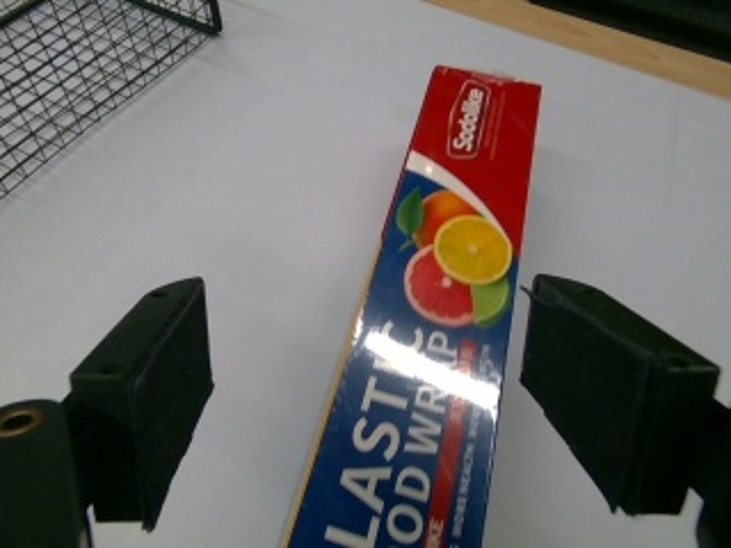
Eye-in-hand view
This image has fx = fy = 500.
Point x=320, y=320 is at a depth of 230 millimeters.
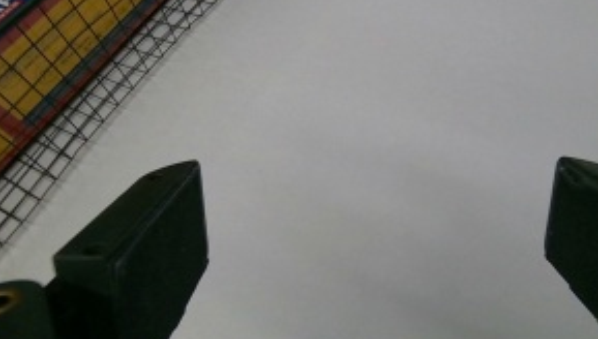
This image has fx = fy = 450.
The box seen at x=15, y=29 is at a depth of 235 millimeters.
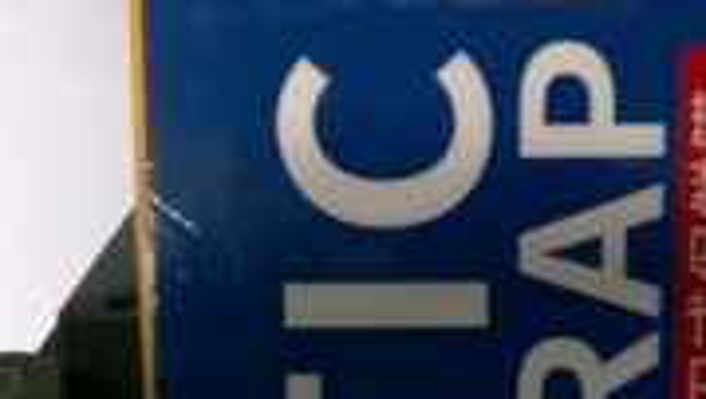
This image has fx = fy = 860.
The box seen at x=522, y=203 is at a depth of 52 millimeters.
